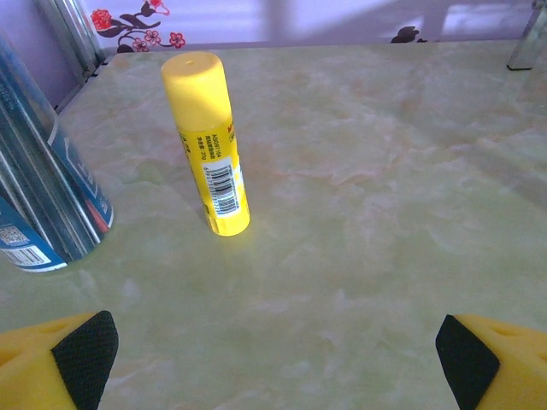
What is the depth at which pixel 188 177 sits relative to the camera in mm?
246

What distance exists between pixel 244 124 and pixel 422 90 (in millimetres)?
167

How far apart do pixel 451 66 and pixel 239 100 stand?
0.704 ft

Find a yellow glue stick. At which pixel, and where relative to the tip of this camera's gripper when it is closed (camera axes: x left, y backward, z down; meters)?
[209, 145], offset (0.031, -0.061, -0.057)

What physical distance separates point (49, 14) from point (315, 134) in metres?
0.36

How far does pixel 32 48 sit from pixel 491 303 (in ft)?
1.59

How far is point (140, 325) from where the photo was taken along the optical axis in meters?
0.17

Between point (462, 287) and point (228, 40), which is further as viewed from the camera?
point (228, 40)

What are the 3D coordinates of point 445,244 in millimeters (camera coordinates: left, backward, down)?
(-99, -193, 23)

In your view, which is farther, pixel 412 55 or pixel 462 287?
pixel 412 55

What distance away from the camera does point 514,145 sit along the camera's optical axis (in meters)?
0.25

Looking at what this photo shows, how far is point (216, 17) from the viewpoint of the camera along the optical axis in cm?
40.1

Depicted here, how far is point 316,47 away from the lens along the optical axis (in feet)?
1.25

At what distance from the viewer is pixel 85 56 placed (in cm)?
42.3

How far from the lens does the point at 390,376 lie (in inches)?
5.83

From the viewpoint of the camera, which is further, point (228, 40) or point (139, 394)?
point (228, 40)

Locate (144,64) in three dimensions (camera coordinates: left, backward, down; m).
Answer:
(0.147, -0.380, -0.160)

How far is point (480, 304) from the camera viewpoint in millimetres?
167
